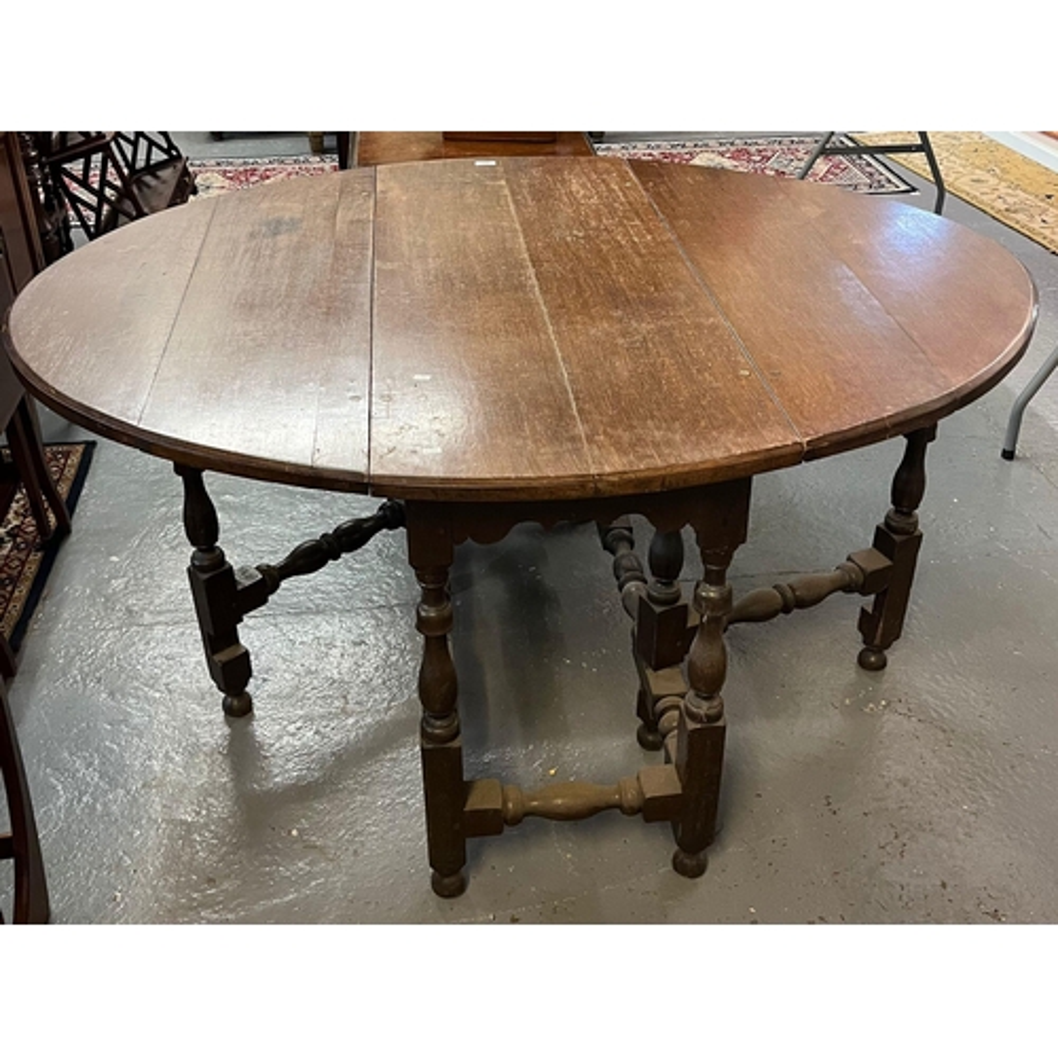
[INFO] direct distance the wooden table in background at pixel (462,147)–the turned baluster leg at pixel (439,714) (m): 2.34
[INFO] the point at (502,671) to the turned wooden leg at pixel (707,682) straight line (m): 0.69
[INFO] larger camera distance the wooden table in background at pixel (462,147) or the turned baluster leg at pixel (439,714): wooden table in background
